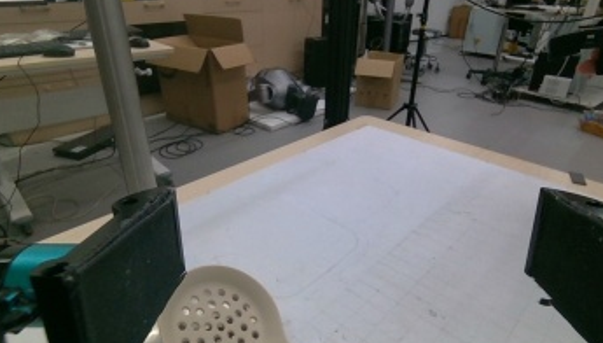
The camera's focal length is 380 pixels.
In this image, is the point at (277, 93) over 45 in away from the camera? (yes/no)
yes

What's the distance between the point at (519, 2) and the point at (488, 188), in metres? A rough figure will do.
3.64 m

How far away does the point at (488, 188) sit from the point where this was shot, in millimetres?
568 mm

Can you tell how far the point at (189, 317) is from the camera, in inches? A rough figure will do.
12 in

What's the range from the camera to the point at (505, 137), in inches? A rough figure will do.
99 in

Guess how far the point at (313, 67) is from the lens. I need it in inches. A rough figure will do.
128 in

